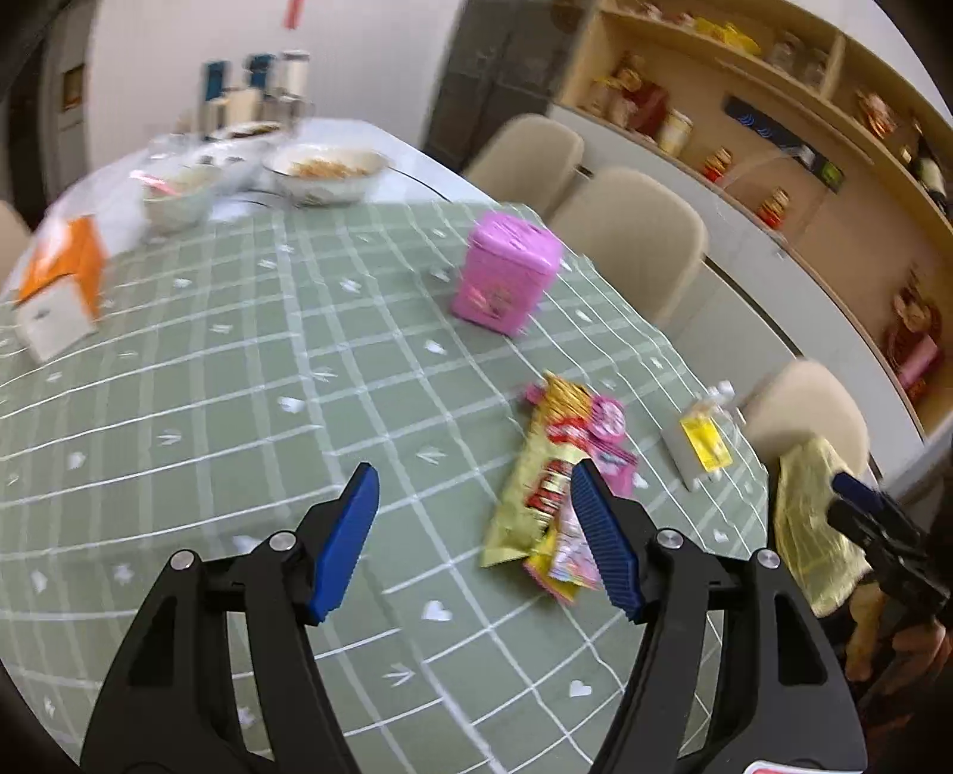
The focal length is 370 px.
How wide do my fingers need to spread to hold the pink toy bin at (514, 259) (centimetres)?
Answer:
7.3 centimetres
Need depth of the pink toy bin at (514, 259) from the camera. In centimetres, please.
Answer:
28.5 centimetres
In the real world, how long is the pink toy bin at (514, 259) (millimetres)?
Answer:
106 millimetres
